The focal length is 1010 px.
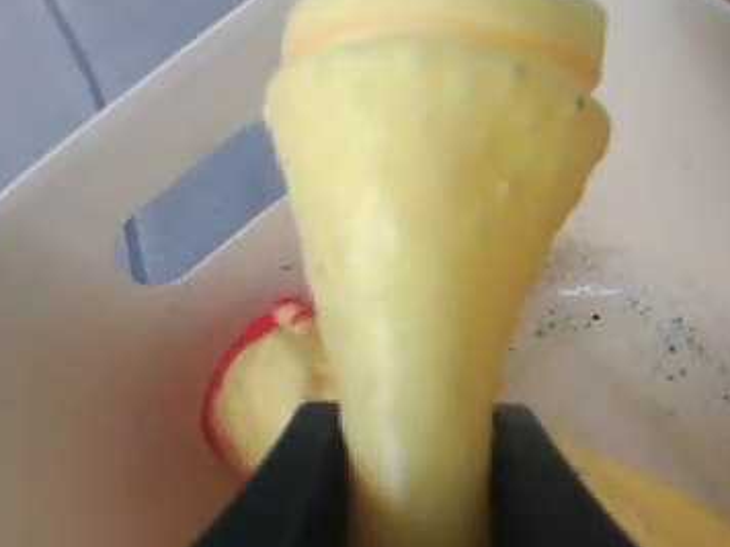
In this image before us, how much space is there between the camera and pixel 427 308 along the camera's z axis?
0.332ft

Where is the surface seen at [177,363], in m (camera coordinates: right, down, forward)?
(-0.049, 0.023, 0.270)

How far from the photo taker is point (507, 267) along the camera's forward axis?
0.344 feet

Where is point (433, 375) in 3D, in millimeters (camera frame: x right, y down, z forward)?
(7, 10, 101)

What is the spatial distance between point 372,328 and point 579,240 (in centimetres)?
21.3

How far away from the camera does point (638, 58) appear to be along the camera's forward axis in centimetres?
20.8

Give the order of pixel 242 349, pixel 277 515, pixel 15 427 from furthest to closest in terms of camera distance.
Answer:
pixel 242 349 > pixel 15 427 > pixel 277 515

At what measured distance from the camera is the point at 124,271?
0.258 m

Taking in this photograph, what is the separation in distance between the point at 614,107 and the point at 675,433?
101 mm

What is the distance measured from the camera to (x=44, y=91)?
412 millimetres

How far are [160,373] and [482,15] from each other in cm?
18.3

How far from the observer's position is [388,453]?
0.101 m

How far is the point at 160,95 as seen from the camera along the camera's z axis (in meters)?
0.238

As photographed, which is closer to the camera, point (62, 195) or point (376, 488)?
point (376, 488)

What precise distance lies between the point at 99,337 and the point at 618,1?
0.480 ft

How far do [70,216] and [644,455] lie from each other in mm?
168

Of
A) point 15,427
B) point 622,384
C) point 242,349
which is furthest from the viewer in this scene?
point 622,384

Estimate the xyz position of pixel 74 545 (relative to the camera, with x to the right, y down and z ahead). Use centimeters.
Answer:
(-6.1, 5.7, 22.2)

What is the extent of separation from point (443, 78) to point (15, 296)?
0.165m

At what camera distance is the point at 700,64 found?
0.611 feet

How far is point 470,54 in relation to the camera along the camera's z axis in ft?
0.333

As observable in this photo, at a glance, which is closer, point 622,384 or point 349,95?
point 349,95

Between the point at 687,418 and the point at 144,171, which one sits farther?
the point at 687,418
